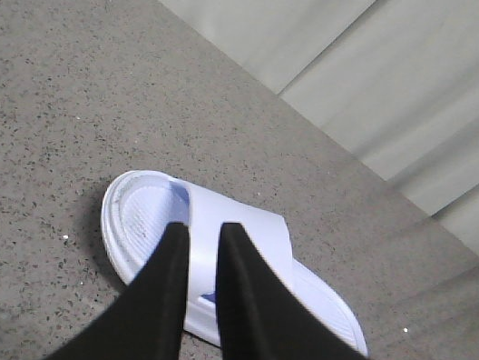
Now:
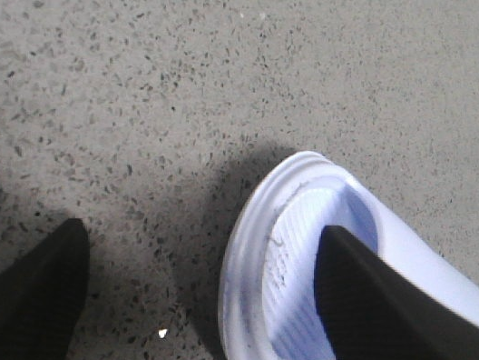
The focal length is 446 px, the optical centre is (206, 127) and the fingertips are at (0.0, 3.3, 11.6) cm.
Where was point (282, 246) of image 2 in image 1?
[137, 217]
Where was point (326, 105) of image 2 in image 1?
[153, 153]
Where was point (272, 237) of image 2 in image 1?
[125, 212]
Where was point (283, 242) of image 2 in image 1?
[137, 215]
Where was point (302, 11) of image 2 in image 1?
[118, 108]
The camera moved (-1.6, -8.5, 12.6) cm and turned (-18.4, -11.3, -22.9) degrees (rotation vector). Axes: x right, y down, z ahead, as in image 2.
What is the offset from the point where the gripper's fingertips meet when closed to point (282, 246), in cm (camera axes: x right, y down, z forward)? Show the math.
In image 1: (137, 217)
Lens distortion: small
Corrected for the turn = (137, 217) rotated by (18.4, 11.3, 22.9) degrees = (223, 59)
Shift in y = 59 − 246 = -187 px
Pixels from centre = 59 − 127 = -68 px
Depth = (focal length × move down − pixels from centre × move ahead) / shift = (446 × (-8.5) − (-68) × 12.6) / (-187) = (-3791 − (-856.8)) / (-187) = -2934.2 / (-187) = 15.7 cm
Right of the camera = (x − centre x) × depth / focal length = (282 − 206) × 15.7 / 446 = 2.7 cm
Down from the camera = (y − centre y) × depth / focal length = (246 − 127) × 15.7 / 446 = 4.2 cm
From the fingertips = (right, down, depth) − fingertips = (2.7, 4.2, 15.7) − (0.0, 3.3, 11.6) = (2.7, 0.9, 4.1) cm
Between the fingers? no
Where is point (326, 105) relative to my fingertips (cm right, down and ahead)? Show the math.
In image 1: (153, 153)
Lens distortion: small
Corrected for the turn = (153, 153) rotated by (18.4, 11.3, 22.9) degrees = (263, 5)
Shift in y = 5 − 105 = -100 px
Pixels from centre = 5 − 127 = -122 px
Depth = (focal length × move down − pixels from centre × move ahead) / shift = (446 × (-8.5) − (-122) × 12.6) / (-100) = (-3791 − (-1537.2)) / (-100) = -2253.8 / (-100) = 22.5 cm
Right of the camera = (x − centre x) × depth / focal length = (326 − 206) × 22.5 / 446 = 6.1 cm
Down from the camera = (y − centre y) × depth / focal length = (105 − 127) × 22.5 / 446 = -1.1 cm
From the fingertips = (right, down, depth) − fingertips = (6.1, -1.1, 22.5) − (0.0, 3.3, 11.6) = (6.1, -4.4, 10.9) cm
Between the fingers? no
